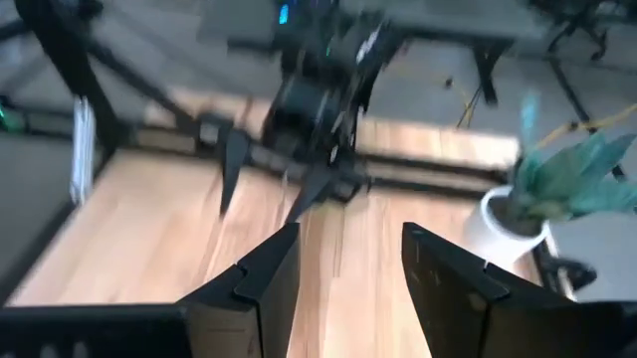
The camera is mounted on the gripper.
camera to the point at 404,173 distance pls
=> 59.6cm.
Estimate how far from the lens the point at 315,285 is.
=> 45.4cm.
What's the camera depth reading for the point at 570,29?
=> 270.9cm.
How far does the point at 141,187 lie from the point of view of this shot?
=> 53.3cm.
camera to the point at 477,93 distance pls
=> 214.3cm.
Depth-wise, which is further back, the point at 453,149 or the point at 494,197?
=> The point at 453,149.
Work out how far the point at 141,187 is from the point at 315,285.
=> 33.1cm.
